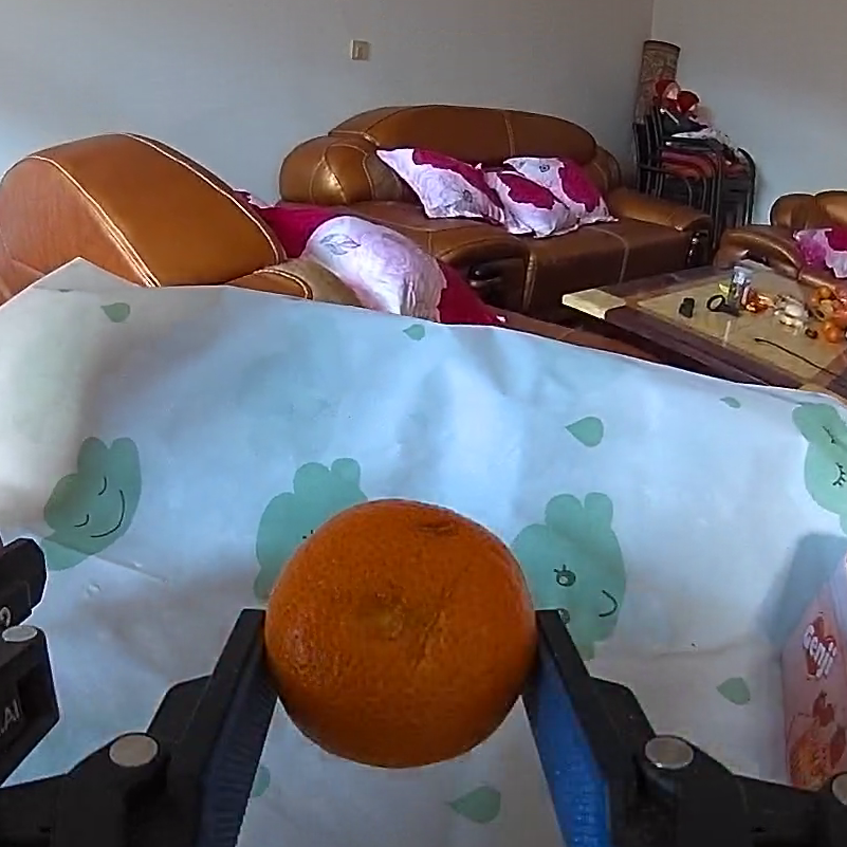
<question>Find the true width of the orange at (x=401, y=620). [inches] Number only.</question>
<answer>1.7</answer>
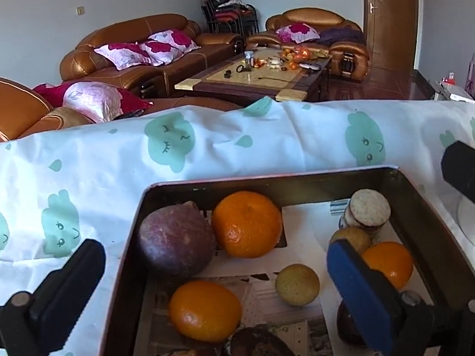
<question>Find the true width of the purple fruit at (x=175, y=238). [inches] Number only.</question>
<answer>1.7</answer>
